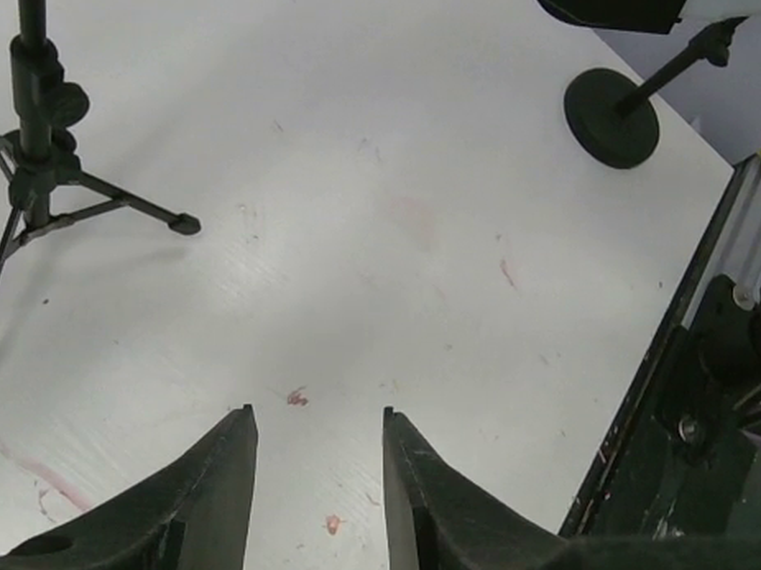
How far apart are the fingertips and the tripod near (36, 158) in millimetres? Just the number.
272

